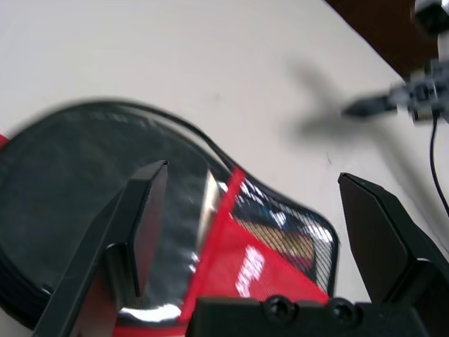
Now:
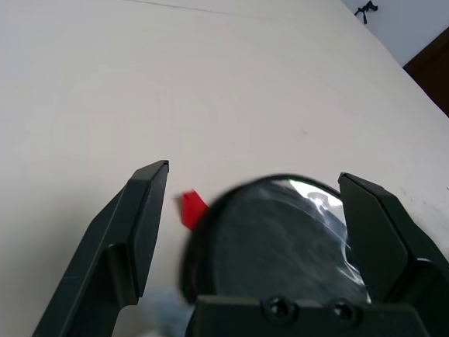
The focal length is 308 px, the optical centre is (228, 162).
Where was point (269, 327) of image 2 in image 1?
on the gripper
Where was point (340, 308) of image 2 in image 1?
on the gripper
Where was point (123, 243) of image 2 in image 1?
on the gripper
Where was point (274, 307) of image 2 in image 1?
on the gripper
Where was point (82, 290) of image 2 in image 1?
on the gripper
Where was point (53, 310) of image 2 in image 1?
on the gripper
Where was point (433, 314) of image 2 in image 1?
on the gripper
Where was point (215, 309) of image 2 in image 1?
on the gripper
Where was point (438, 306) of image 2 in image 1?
on the gripper
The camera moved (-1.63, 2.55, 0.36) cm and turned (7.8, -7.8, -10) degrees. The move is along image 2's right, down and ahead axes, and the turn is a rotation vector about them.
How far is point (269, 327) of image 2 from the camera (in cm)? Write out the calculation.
Same point in image 1: it moves with the camera, so can't triangulate
Depth ≈ 5.6 cm
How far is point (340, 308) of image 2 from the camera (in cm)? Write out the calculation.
Same point in image 1: it moves with the camera, so can't triangulate
Depth ≈ 6.1 cm
